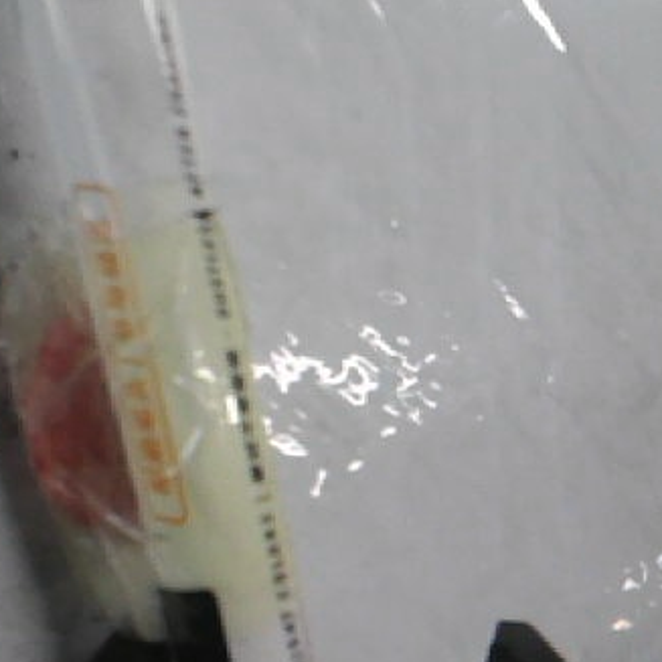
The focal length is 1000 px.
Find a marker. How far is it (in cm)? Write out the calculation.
Pixel: (160, 294)
Edges: (126, 459), (264, 428)
Span in pixels = √((264 − 126)² + (459 − 428)²) = 141 px
Actual span ≈ 1.4 cm
Distance from the camera = focal length × actual span / span in pixels = 1000 × 1.4 / 141 = 9.9 cm
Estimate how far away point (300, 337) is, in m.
0.145
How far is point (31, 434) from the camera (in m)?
0.109
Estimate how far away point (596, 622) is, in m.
0.194
